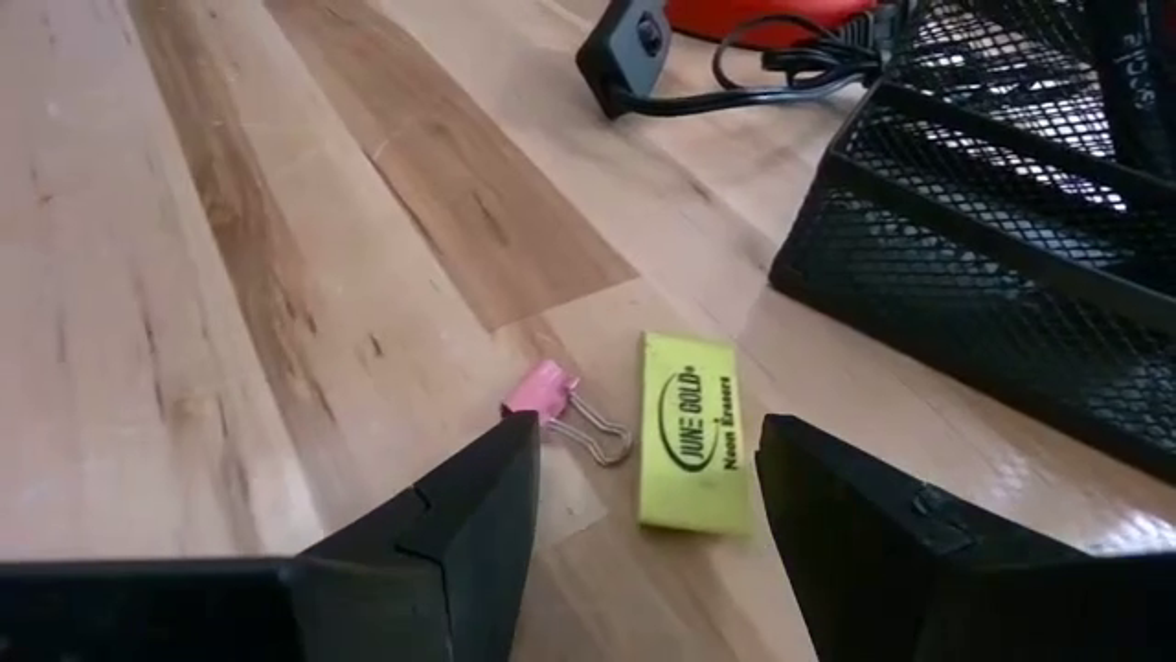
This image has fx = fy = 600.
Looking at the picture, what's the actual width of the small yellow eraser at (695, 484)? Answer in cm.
The width of the small yellow eraser at (695, 484) is 2.0cm.
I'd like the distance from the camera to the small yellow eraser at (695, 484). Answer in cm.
The depth of the small yellow eraser at (695, 484) is 10.8cm.
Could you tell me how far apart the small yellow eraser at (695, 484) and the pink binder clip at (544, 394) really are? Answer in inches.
The distance from the small yellow eraser at (695, 484) to the pink binder clip at (544, 394) is 1.4in.
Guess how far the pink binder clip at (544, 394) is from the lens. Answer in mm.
The distance from the camera to the pink binder clip at (544, 394) is 123mm.
